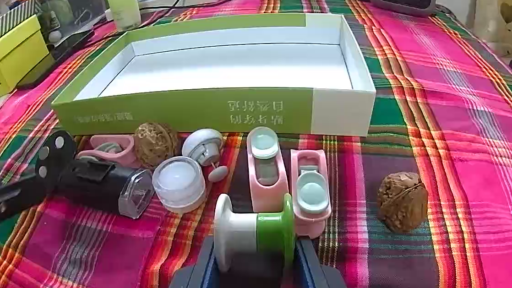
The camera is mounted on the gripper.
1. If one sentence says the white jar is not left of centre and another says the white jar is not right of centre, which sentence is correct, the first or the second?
The second
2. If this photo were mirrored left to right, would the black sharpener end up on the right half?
Yes
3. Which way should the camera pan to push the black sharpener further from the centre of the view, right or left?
Right
